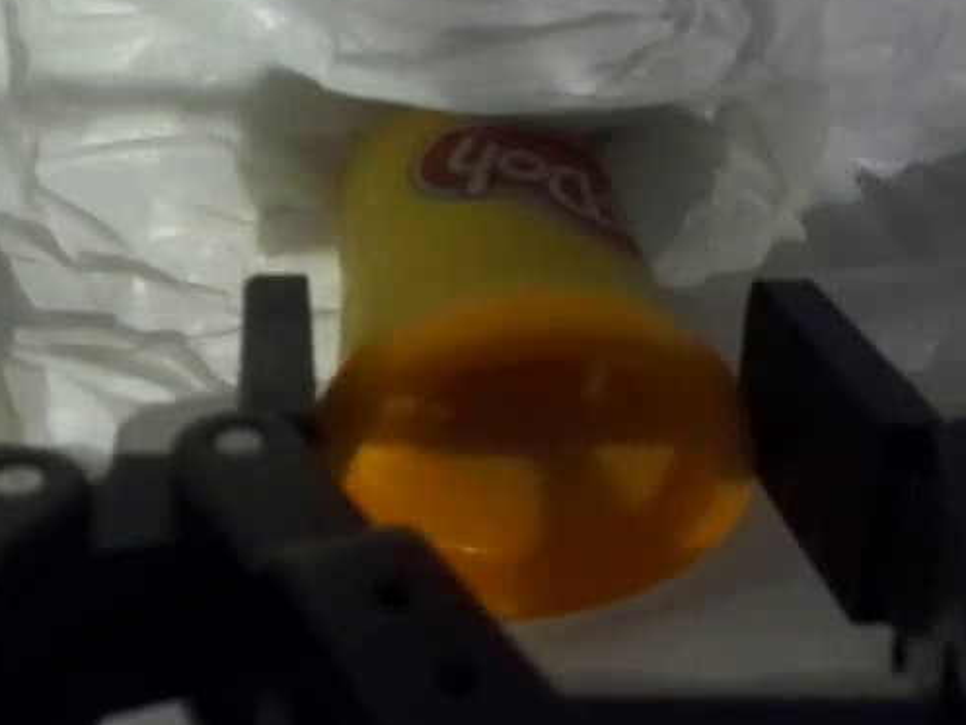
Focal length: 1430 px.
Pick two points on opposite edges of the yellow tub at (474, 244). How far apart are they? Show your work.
Real size ≈ 6.9 cm
Edge pixels: (356, 140), (639, 593)
Size in pixels = √((639 − 356)² + (593 − 140)²) = 534 px
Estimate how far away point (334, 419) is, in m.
0.161
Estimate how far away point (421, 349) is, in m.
0.156
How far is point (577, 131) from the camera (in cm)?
19.2
